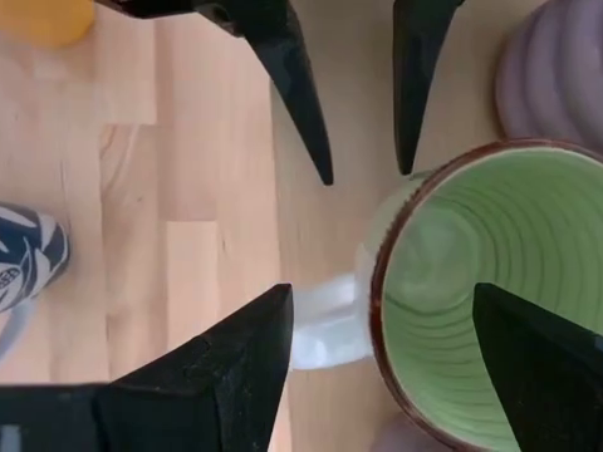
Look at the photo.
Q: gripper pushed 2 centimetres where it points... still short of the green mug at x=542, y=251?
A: Yes
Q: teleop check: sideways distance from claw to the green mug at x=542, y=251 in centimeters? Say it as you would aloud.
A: Six centimetres right
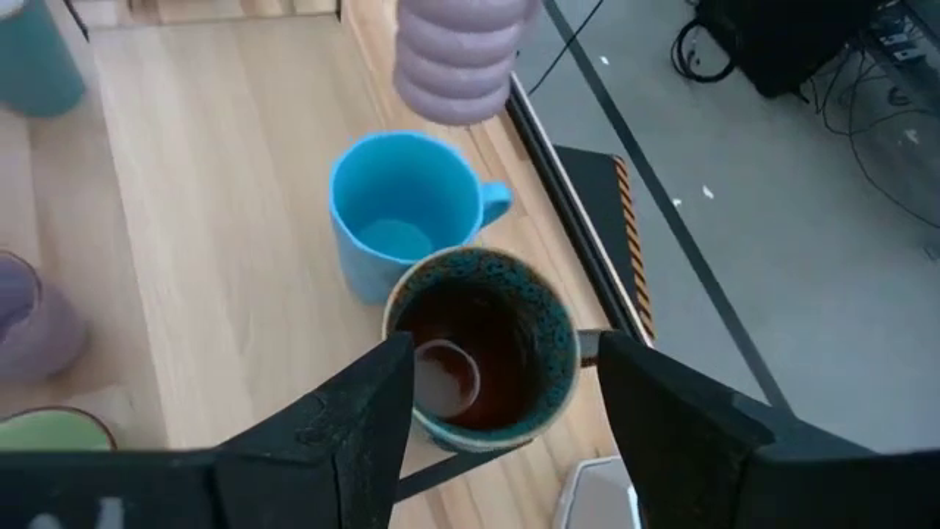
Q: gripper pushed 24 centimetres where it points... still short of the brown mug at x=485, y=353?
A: No
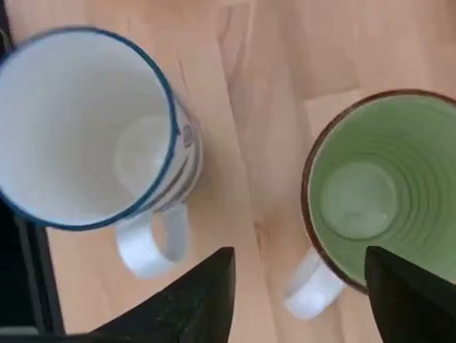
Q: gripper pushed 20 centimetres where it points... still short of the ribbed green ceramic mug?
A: No
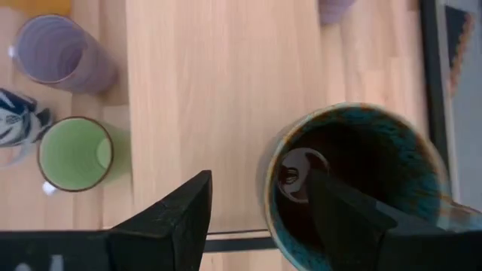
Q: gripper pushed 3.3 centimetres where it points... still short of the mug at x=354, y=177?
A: Yes
